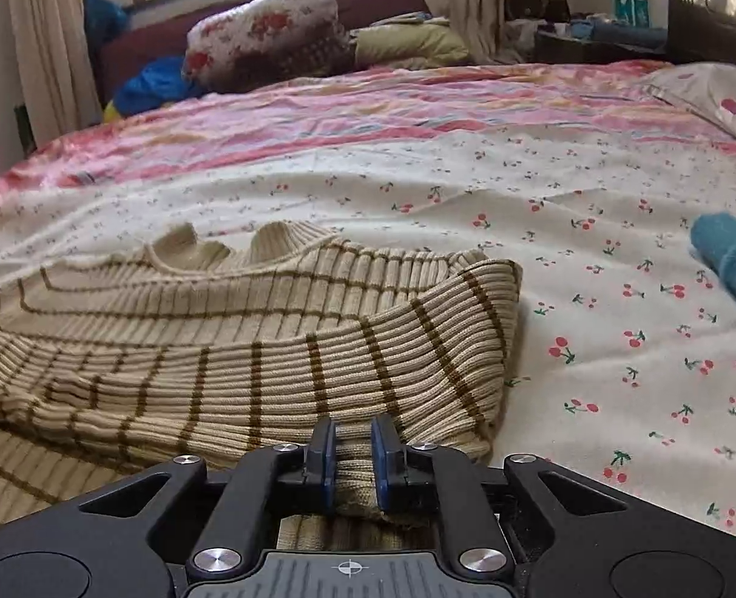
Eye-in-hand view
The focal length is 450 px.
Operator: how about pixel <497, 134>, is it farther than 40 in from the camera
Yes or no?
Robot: no
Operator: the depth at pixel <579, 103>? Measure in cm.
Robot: 63.2 cm
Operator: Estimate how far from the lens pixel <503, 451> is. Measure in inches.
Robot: 6.4 in
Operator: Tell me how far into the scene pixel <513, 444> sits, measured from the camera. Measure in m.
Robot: 0.165 m
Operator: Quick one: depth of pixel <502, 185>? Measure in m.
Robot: 0.396 m
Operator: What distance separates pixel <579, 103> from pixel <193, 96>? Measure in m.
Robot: 1.392 m
